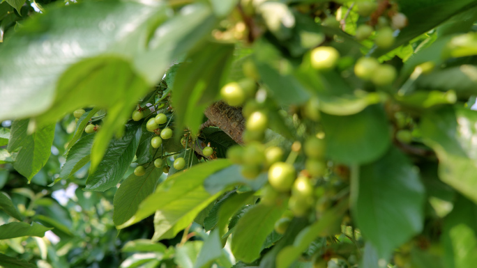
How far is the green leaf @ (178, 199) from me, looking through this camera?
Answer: 395 mm
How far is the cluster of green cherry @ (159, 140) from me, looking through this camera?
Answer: 622 mm
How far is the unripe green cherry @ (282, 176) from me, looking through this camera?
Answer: 339 mm
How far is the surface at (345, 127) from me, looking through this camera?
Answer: 333 mm
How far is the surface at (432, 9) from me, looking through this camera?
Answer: 401 mm
